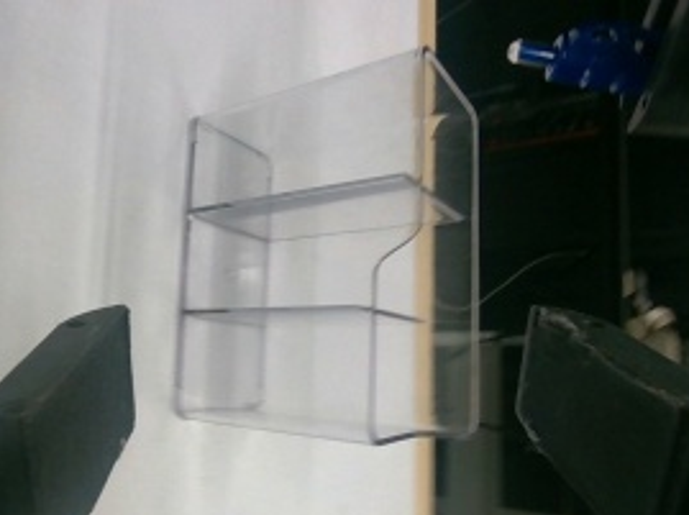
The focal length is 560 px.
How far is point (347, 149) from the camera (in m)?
0.18
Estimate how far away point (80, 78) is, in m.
0.19
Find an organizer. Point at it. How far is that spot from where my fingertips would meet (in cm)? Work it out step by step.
Where the fingertips would meet: at (319, 339), depth: about 11.2 cm
Organizer: at (318, 354), depth: about 18.3 cm
Forward = object depth - fingertip depth = 18.3 - 11.2 = 7.1 cm
Right of the fingertips: about 0.5 cm
Down from the fingertips: about 0.9 cm
Total distance = sqrt(forward^2 + right^2 + down^2) = sqrt(7.1^2 + 0.5^2 + 0.9^2) = 7.2 cm
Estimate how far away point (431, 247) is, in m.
0.22
